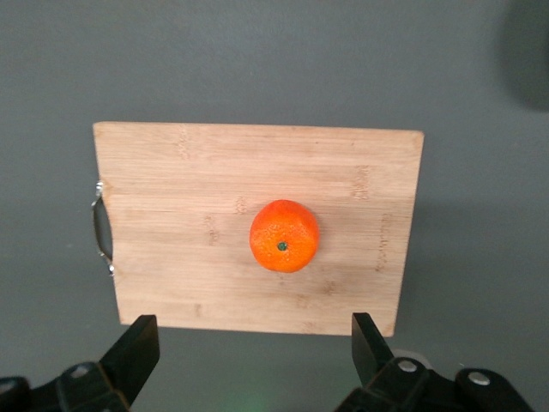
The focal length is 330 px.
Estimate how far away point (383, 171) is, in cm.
33.7
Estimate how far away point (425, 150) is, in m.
0.341
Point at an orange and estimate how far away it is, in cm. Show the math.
Pixel: (285, 235)
Endpoints: (280, 271), (287, 200)
Size in the image = sqrt((287 - 280)^2 + (271 - 200)^2) = 71 px
True size ≈ 6.9 cm
Depth = focal length * true size / size in the image = 330 * 6.9 / 71 = 32.1 cm
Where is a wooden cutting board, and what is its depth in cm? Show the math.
Pixel: (187, 186)
Endpoints: (109, 222), (409, 234)
Size in the image = sqrt((409 - 109)^2 + (234 - 222)^2) = 300 px
True size ≈ 32.8 cm
Depth = focal length * true size / size in the image = 330 * 32.8 / 300 = 36.1 cm
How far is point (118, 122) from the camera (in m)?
0.339
